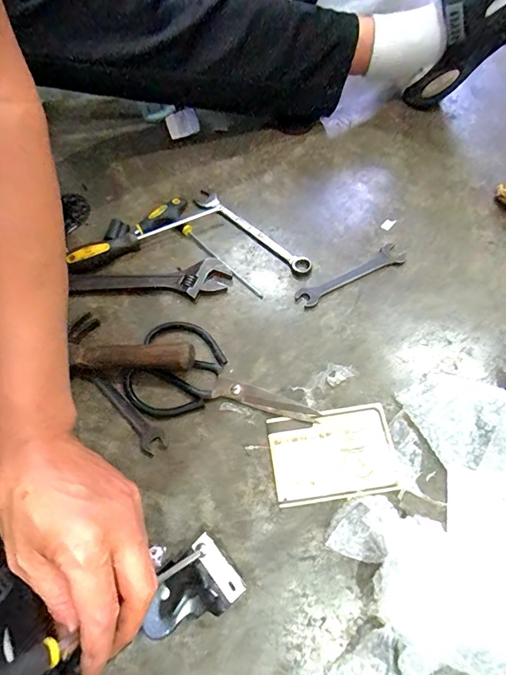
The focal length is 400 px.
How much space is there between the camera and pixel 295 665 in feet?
1.115

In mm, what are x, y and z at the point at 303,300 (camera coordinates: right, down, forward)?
(64, -46, 506)

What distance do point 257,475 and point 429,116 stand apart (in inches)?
25.21

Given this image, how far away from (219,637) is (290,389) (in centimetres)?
24.8

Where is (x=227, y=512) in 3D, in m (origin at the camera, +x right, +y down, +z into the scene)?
(-0.026, 0.180, 0.403)

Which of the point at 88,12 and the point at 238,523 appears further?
the point at 88,12

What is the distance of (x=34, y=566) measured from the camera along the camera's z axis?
0.779 ft

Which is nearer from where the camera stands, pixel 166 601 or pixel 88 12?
pixel 166 601

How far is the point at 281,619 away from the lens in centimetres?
35.8

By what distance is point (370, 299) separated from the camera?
1.679 feet

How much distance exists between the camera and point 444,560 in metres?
0.361

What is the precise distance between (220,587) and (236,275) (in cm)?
35.5

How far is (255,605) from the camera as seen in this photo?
1.194 feet

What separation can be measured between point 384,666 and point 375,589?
58mm

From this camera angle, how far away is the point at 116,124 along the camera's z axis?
682 millimetres

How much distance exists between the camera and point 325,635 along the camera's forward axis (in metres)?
0.350

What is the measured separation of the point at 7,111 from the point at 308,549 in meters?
0.424

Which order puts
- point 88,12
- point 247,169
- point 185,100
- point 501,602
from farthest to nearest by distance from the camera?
1. point 247,169
2. point 185,100
3. point 88,12
4. point 501,602

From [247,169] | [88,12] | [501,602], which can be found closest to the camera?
[501,602]

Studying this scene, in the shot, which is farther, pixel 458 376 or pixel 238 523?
pixel 458 376

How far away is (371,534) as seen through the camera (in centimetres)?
37.6

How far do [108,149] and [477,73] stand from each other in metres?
0.668

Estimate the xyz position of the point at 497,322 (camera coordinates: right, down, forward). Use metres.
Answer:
(0.301, -0.017, 0.491)
